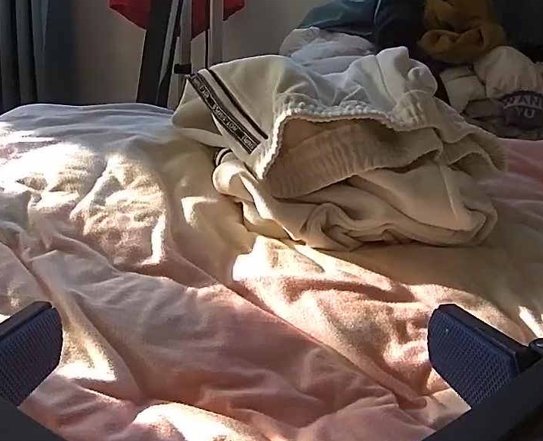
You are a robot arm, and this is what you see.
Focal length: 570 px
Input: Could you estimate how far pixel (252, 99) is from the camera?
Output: 21.9 in.
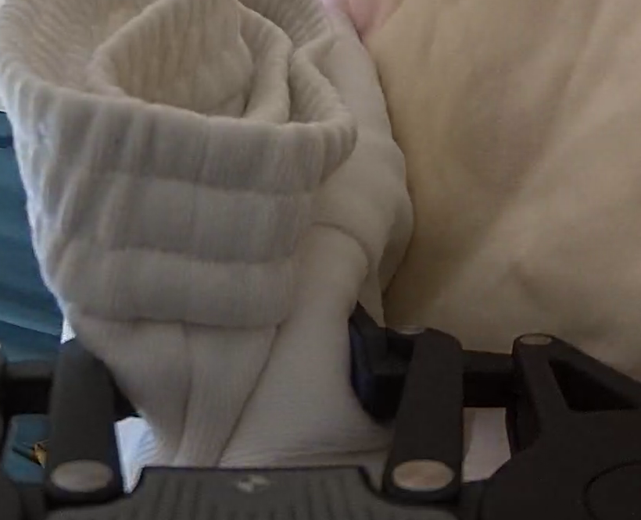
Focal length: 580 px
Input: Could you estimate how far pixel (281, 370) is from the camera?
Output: 4.0 in.
